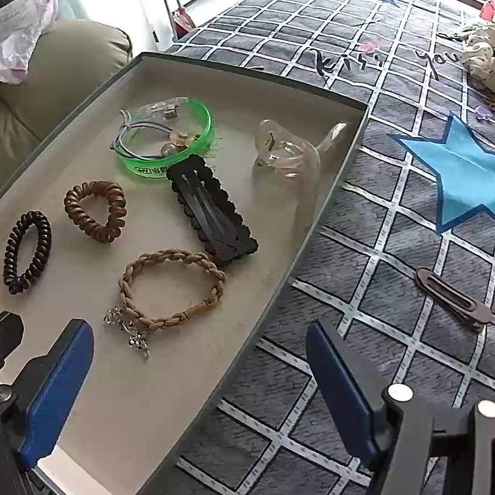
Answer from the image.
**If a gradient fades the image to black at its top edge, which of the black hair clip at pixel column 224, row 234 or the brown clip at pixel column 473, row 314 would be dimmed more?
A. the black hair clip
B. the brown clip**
A.

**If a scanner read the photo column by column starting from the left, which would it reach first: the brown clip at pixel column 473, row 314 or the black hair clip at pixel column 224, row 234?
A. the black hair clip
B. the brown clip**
A.

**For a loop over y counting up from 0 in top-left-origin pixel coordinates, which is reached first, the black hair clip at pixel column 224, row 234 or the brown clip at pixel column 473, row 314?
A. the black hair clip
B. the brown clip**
A.

